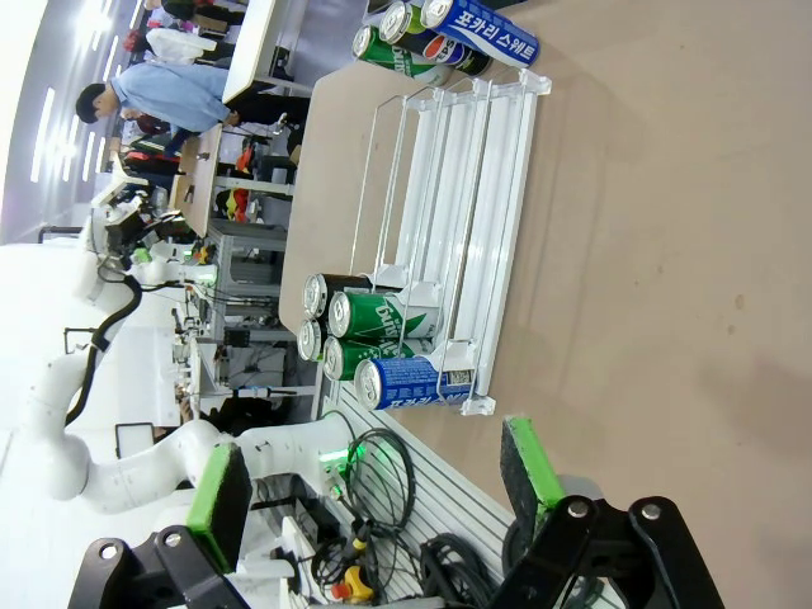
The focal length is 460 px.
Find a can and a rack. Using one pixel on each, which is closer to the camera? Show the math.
Can: pixel (401, 381), depth ≈ 45.6 cm
Rack: pixel (463, 136), depth ≈ 55.5 cm
Compare the depths: 45.6 < 55.5
Closer: can
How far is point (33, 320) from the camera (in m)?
2.716
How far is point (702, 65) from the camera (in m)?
0.300
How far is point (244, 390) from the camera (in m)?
2.993
